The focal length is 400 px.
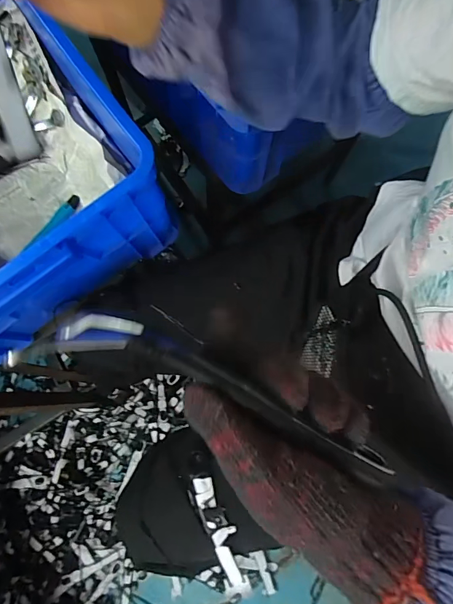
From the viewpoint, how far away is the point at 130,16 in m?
0.245

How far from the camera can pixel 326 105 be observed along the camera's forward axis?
32.6cm

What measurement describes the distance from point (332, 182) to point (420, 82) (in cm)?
81.3

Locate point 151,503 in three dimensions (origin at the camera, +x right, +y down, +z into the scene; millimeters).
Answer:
(-95, 246, 507)

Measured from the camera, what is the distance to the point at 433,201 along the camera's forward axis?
268 mm

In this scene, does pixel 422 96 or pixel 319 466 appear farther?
pixel 422 96

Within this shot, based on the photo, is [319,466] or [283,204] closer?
[319,466]

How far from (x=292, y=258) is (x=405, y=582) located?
13.10 inches

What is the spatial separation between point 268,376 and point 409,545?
114 mm

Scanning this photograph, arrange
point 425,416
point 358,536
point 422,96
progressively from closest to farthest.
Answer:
point 358,536, point 422,96, point 425,416

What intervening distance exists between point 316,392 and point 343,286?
18.8cm

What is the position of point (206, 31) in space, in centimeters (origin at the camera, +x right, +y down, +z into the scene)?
(-1.4, -18.0, 25.1)

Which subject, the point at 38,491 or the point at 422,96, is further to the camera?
the point at 38,491

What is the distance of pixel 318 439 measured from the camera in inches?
9.23

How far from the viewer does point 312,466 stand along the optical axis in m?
0.222

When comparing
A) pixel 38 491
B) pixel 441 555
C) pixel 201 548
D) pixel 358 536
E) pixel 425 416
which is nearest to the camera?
pixel 358 536

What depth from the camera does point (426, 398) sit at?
1.110 feet

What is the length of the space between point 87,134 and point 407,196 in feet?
1.270

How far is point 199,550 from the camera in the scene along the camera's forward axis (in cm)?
51.0

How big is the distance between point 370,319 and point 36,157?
490 millimetres

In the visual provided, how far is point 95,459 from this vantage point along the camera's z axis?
0.995 meters

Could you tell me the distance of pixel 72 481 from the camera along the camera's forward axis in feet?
3.156

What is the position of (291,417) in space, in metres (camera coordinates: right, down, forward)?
(0.035, 0.064, 0.235)
